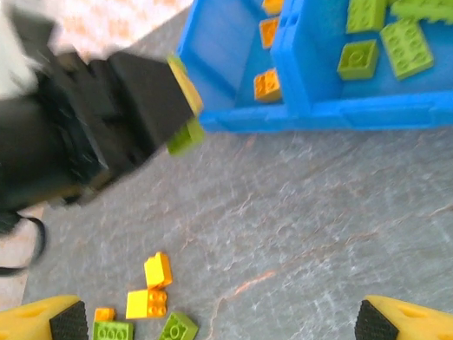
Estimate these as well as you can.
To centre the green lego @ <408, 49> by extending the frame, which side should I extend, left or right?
Right.

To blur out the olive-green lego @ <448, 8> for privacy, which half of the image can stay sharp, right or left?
Left.

